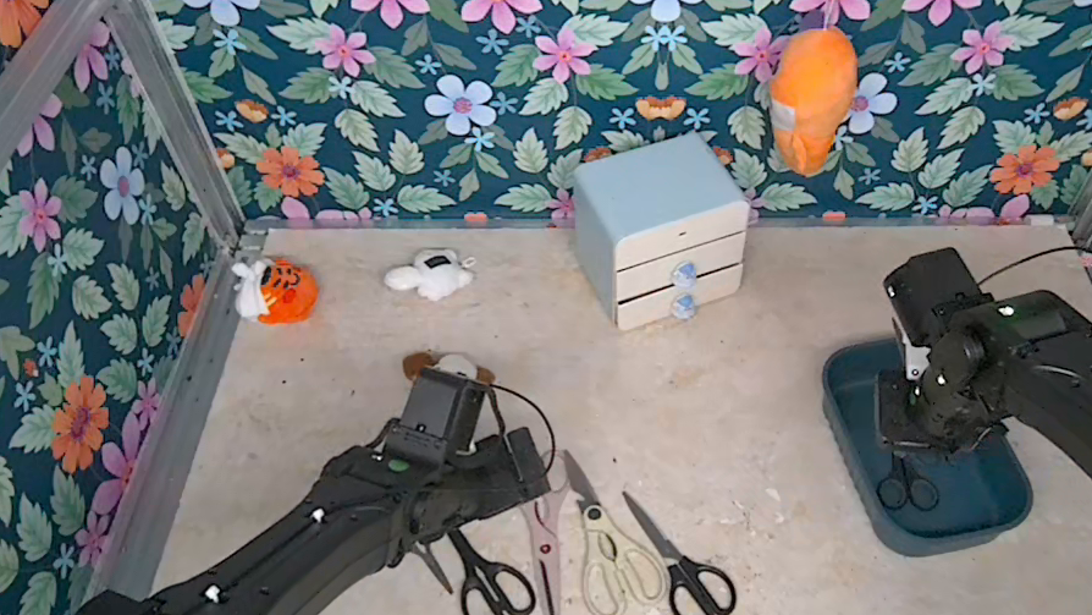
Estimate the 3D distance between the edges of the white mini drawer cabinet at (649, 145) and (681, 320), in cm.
21.9
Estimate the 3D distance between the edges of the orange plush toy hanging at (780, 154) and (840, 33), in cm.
15.0
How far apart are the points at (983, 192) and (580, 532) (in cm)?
72.9
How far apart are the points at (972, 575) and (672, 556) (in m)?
0.310
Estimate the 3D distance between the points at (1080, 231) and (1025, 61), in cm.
29.6
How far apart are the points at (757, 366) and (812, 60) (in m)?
0.361
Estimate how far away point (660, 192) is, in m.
1.048
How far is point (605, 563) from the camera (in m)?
0.917
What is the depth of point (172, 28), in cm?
104.0
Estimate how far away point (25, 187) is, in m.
0.873
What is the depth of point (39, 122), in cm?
88.9
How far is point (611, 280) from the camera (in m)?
1.038
